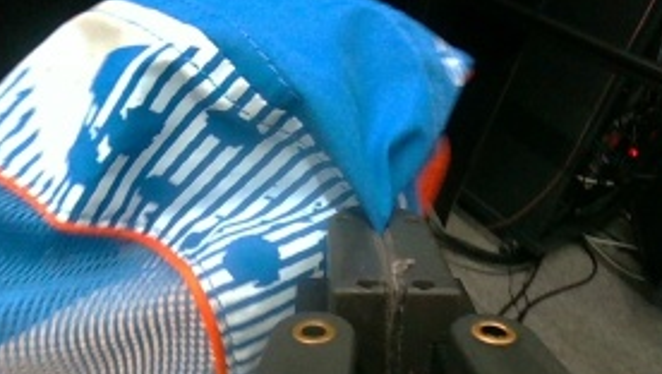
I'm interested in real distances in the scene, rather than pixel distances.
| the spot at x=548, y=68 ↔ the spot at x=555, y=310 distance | 71 centimeters |
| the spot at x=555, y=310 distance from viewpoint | 156 centimeters |
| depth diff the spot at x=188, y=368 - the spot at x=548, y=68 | -123 centimeters |
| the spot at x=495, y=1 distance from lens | 117 centimeters |
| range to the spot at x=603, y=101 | 127 centimeters |
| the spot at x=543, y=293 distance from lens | 161 centimeters |
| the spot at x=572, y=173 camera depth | 144 centimeters |
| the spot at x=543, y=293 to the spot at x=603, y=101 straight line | 63 centimeters |
